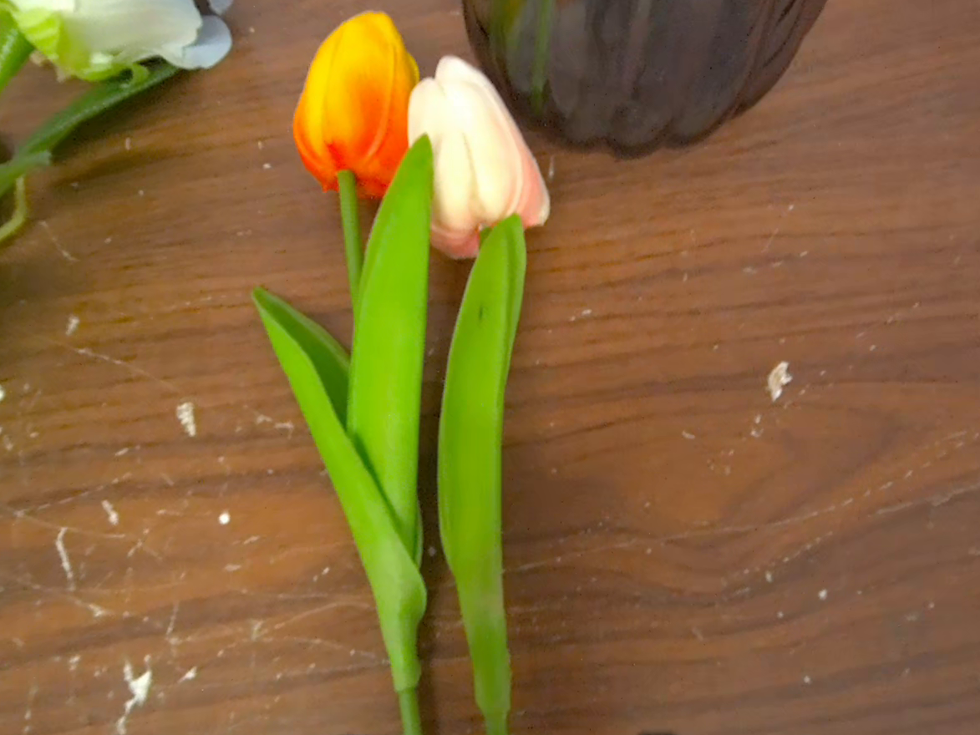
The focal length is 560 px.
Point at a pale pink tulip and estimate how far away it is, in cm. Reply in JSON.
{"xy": [477, 153], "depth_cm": 14.8}
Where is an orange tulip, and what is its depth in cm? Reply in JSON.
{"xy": [355, 103], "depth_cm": 16.0}
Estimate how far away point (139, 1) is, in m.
0.163
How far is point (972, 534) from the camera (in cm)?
15.4
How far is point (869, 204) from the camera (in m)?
0.179
